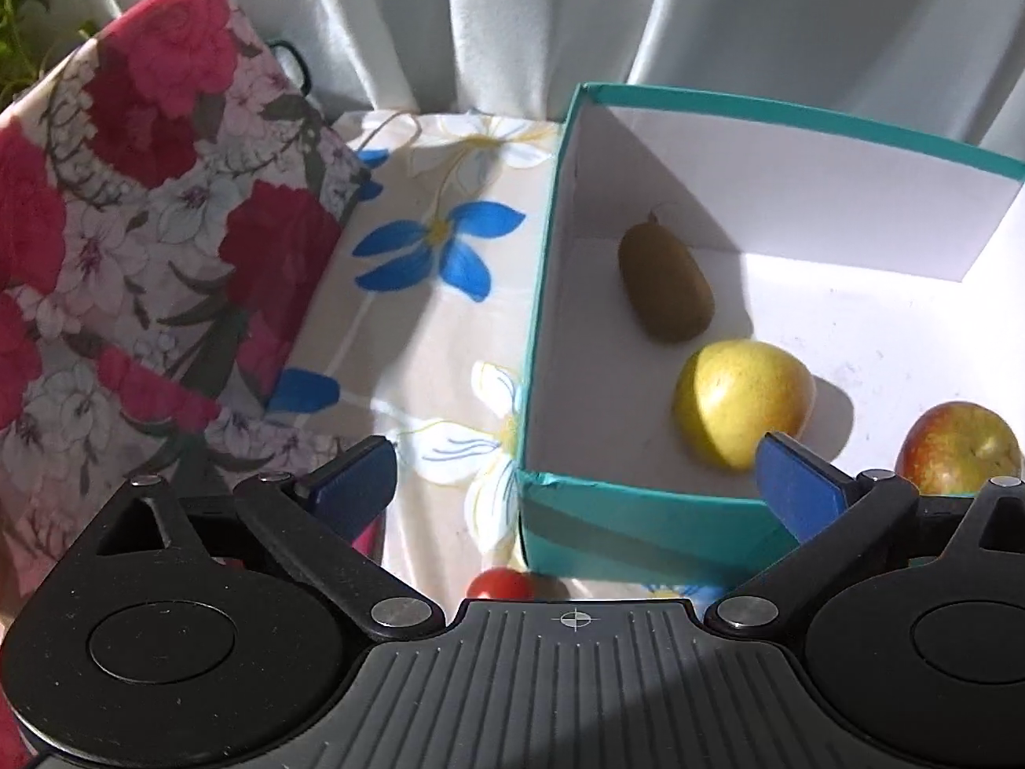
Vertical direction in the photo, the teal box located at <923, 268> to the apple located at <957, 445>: down.
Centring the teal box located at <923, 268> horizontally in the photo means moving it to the left.
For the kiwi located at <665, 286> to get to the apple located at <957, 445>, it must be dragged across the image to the right.
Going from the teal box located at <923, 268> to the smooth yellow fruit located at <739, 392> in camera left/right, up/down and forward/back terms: 169 millimeters to the left, 59 millimeters down and 114 millimeters back.
